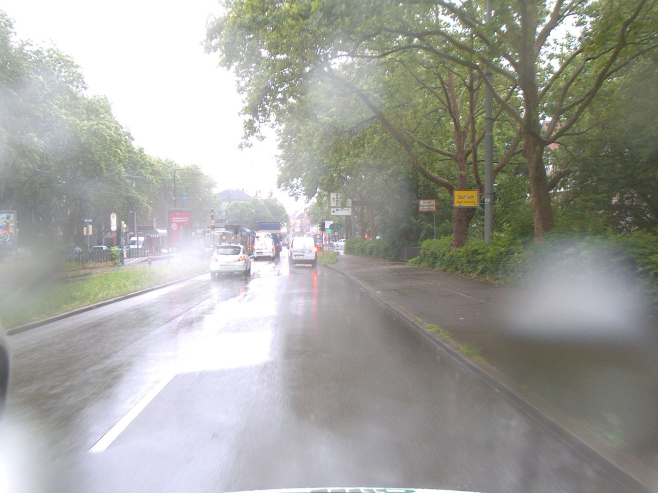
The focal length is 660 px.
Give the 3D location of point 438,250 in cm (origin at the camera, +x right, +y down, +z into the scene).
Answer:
(546, 18, 3319)

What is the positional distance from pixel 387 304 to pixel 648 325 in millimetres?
7342

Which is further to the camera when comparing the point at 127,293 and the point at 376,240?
the point at 376,240

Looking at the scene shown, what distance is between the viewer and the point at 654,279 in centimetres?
1232

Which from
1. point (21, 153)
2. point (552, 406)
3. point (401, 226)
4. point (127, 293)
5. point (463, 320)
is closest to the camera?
point (552, 406)

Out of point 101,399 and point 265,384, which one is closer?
point 101,399

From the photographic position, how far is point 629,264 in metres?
13.1

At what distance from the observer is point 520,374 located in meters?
7.39

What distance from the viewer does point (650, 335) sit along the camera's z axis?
968 centimetres

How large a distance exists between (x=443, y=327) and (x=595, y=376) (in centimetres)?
438

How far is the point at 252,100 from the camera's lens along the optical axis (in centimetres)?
2460

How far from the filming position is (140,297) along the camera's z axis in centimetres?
1928

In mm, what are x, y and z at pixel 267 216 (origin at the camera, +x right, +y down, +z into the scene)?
(-7158, -3390, 77982)

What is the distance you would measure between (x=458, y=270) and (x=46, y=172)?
1913 inches

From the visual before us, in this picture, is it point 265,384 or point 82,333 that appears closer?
point 265,384

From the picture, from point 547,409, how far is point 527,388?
84cm

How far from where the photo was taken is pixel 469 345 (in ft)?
30.2

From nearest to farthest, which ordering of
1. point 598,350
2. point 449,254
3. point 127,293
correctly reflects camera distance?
point 598,350, point 127,293, point 449,254

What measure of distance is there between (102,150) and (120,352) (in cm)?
6008

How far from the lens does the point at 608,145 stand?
39736 millimetres

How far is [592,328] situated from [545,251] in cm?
642

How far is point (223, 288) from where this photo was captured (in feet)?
100.0

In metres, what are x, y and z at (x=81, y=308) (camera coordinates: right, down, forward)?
(-5.67, 1.36, 15.21)
